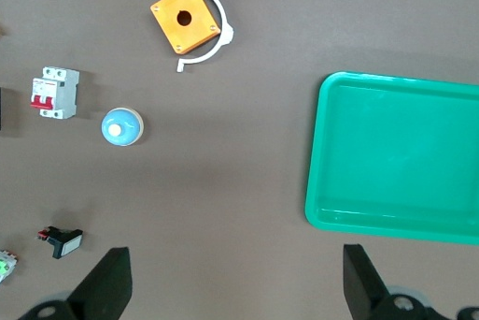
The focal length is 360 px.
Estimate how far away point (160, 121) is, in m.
0.61
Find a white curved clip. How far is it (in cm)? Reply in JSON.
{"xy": [226, 36], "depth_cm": 57.0}
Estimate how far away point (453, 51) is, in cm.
58.4
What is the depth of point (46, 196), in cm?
62.8
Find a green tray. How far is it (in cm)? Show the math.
Pixel: (413, 160)
Opposite edges: (407, 237), (423, 79)
Apparent span = √((423 − 407)² + (237 − 79)²) = 159 px
True span ≈ 26.2 cm
Depth = focal length × true span / apparent span = 360 × 26.2 / 159 = 59.3 cm
